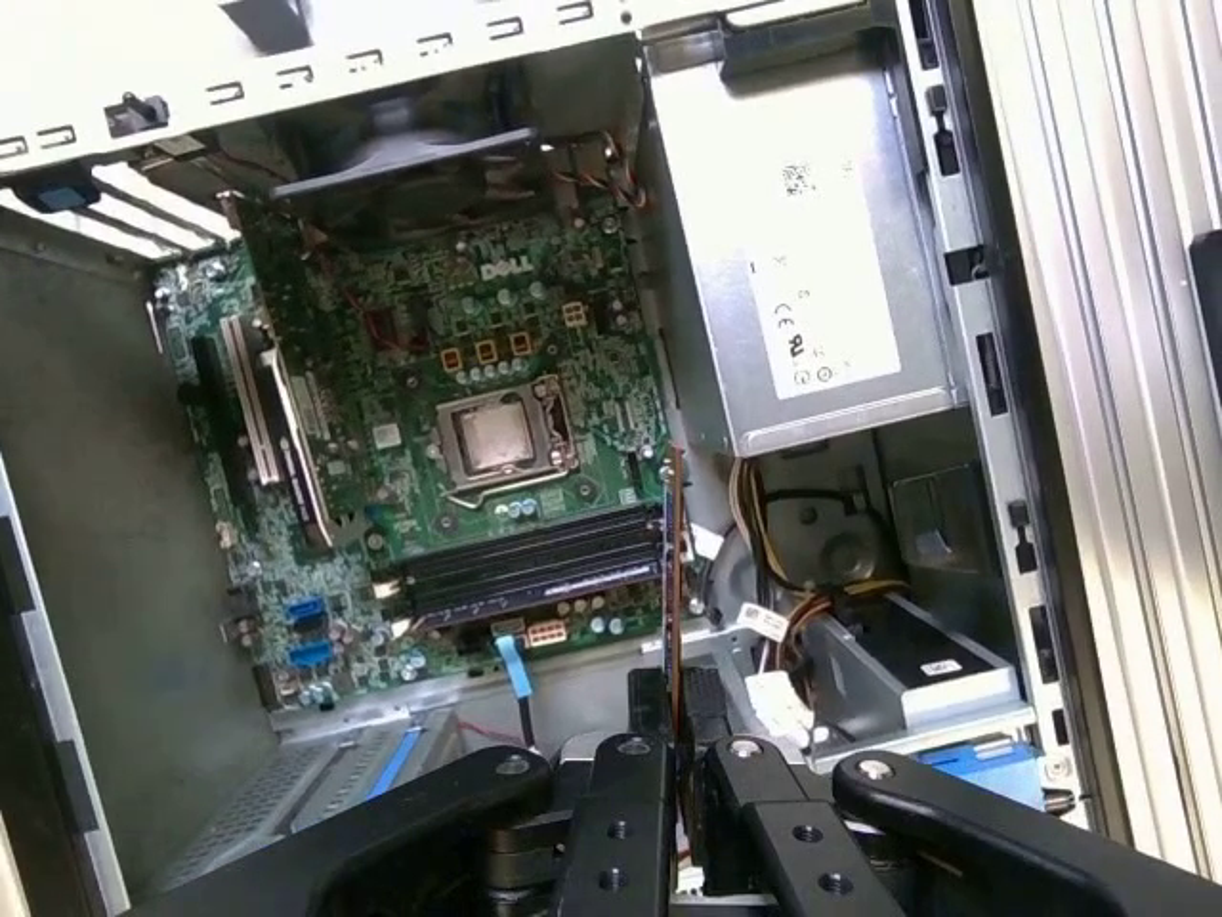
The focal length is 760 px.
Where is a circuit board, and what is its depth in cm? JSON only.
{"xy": [384, 335], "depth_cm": 39.2}
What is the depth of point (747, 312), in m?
0.252
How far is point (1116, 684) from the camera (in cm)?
42.1
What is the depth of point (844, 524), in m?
0.410
